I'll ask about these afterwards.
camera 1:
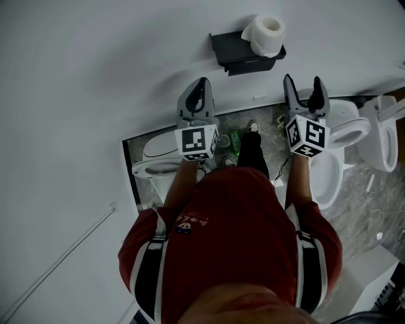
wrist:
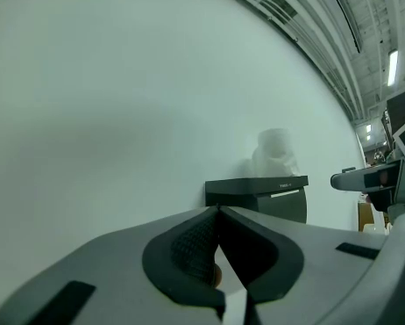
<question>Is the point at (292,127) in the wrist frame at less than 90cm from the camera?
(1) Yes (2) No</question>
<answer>(1)</answer>
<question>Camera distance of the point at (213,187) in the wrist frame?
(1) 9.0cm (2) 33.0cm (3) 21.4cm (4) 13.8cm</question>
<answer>(3)</answer>
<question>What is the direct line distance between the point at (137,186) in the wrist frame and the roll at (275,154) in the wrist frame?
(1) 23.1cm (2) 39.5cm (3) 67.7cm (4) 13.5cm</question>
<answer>(1)</answer>
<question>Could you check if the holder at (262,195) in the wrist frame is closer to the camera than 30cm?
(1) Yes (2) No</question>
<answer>(1)</answer>
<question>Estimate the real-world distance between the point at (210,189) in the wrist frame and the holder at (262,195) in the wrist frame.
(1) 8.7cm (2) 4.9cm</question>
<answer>(1)</answer>
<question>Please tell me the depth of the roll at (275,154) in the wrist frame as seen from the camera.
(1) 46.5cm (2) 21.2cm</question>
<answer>(2)</answer>
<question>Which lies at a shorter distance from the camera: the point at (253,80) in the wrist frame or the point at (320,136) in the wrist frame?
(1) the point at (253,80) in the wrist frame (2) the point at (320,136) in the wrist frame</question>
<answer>(1)</answer>
